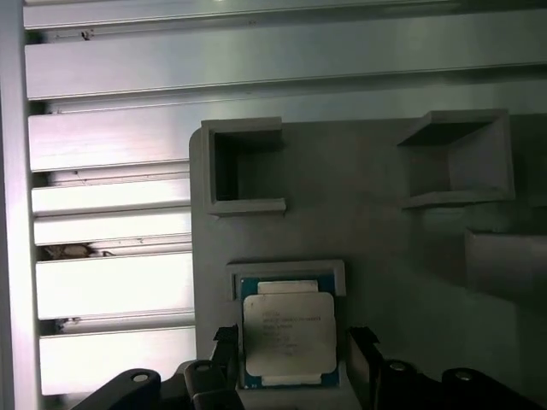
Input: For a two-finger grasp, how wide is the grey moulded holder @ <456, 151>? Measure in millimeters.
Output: 48 mm
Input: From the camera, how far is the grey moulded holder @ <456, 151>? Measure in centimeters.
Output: 17 cm
